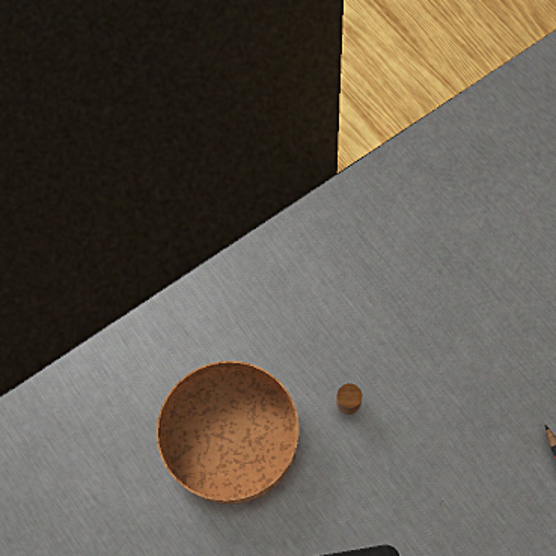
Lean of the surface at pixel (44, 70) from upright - 0°
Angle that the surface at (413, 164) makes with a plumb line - 90°
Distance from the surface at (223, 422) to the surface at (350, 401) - 0.104 metres
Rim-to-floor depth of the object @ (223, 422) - 0.026 metres
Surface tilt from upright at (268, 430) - 90°
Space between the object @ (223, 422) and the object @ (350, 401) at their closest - 0.034 metres
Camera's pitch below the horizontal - 68°
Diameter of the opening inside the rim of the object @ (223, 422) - 0.107 metres
